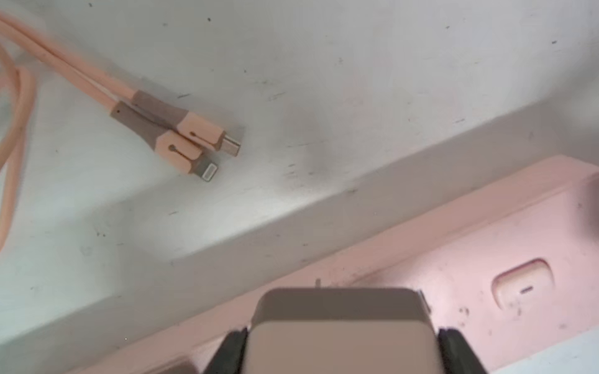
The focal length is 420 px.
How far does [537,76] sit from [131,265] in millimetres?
157

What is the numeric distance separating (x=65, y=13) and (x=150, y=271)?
3.50 inches

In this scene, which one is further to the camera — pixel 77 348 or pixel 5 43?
pixel 77 348

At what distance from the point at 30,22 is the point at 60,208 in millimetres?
61

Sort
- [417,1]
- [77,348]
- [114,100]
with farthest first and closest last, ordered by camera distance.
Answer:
[77,348]
[114,100]
[417,1]

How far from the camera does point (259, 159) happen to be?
0.492 ft

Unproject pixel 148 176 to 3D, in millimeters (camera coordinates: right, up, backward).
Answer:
(-52, 5, -156)

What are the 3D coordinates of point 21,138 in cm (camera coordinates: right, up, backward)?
(-9.6, 1.7, -15.6)

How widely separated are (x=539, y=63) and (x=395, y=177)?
6.1 centimetres

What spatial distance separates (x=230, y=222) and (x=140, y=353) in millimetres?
51

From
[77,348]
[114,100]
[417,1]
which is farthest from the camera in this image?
[77,348]

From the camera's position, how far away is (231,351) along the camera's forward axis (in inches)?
3.69

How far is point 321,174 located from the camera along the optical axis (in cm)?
14.9

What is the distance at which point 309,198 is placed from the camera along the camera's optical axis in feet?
0.50

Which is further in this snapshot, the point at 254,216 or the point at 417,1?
the point at 254,216

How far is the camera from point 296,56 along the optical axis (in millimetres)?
139

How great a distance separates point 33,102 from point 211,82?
62 mm

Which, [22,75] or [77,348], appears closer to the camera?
[22,75]

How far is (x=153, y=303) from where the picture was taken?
0.17 meters

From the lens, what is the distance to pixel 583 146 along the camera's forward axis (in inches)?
5.34

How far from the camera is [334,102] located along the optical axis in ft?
0.46

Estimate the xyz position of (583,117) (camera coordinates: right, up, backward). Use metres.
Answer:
(0.098, 0.022, -0.133)

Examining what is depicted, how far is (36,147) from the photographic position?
0.515 ft
